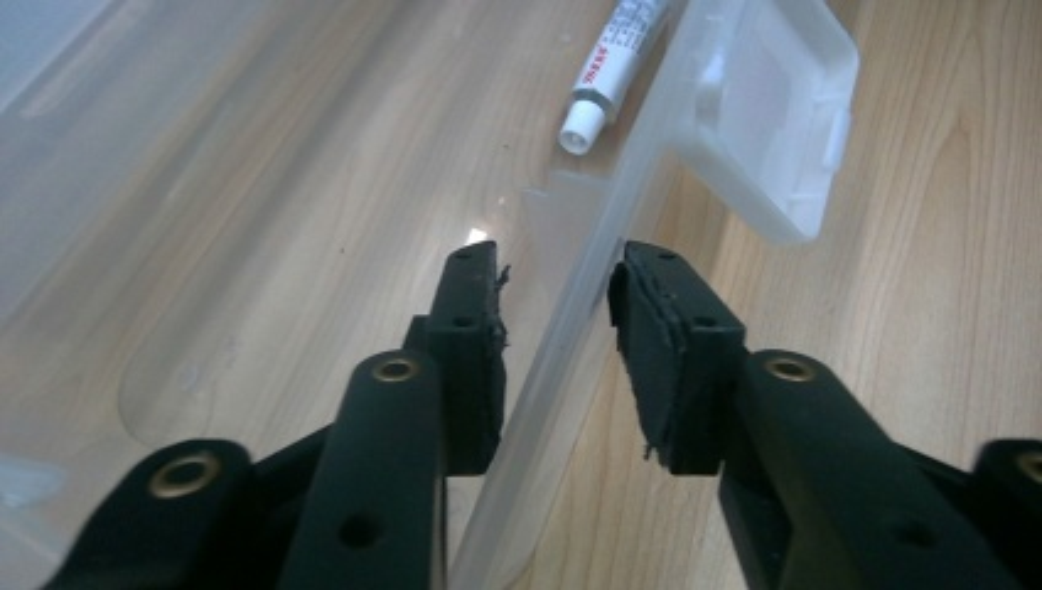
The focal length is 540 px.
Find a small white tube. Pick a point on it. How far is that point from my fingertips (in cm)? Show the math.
Where the fingertips would meet: pixel (569, 304), depth: about 11.2 cm
Small white tube: pixel (613, 67), depth: about 20.9 cm
Ahead = object depth - fingertip depth = 20.9 - 11.2 = 9.7 cm
Right of the fingertips: about 2.6 cm
Down from the fingertips: about -9.2 cm
Total distance = sqrt(ahead^2 + right^2 + down^2) = sqrt(9.7^2 + 2.6^2 + (-9.2)^2) = 13.6 cm
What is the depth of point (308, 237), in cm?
22.5
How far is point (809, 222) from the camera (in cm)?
13.1
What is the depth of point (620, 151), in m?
0.22
